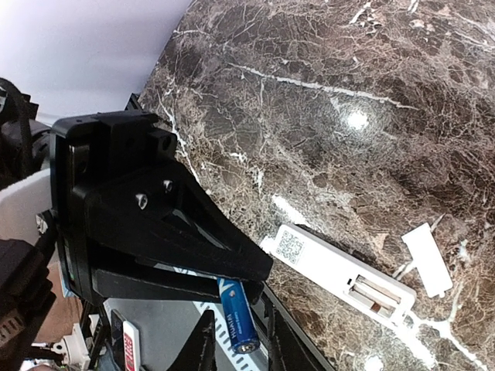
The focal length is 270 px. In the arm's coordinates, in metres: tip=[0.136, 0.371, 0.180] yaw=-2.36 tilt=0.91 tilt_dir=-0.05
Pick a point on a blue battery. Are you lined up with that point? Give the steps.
Blue battery: pixel (244, 340)
Going straight down, the gripper lands at: (241, 320)
Error right in the picture ~ 0.008 m
Error up in the picture ~ -0.005 m
Picture right, in the arm's axes = (cos(yaw), sin(yaw)) = (cos(-2.36), sin(-2.36)) = (-0.710, -0.704)
Picture up, in the arm's axes = (-sin(yaw), cos(yaw)) = (0.704, -0.710)
Move = error right * picture right + error up * picture up = 0.008 * (-0.710, -0.704) + (-0.005) * (0.704, -0.710) = (-0.009, -0.002) m
Goal = tip + move = (0.136, 0.371) + (-0.009, -0.002) = (0.127, 0.369) m
Distance to move = sqrt((-0.009)**2 + (-0.002)**2) = 0.009 m
Lined up (within 0.02 m)? 0.009 < 0.02, so yes
